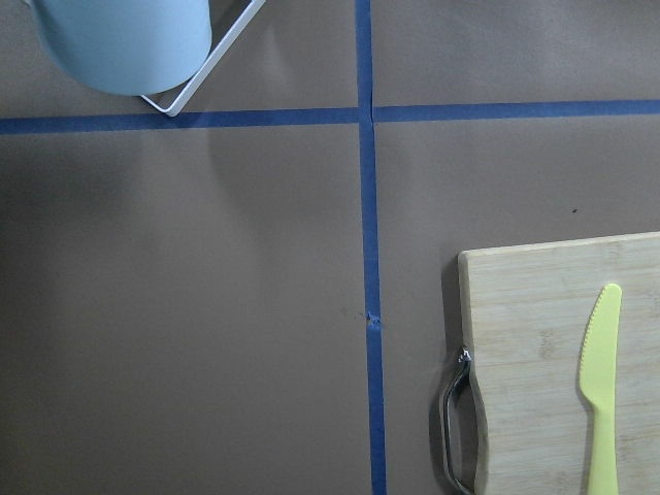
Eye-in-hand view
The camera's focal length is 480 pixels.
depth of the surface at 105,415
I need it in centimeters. 29.7 centimetres
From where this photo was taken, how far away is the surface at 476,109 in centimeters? 30.5 centimetres
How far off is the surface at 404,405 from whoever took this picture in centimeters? 31.0 centimetres
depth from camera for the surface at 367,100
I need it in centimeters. 30.2 centimetres
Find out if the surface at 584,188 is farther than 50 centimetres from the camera no
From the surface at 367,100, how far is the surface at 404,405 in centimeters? 19.6 centimetres
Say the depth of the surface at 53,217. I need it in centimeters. 29.1 centimetres
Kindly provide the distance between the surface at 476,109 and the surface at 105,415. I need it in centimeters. 30.2 centimetres
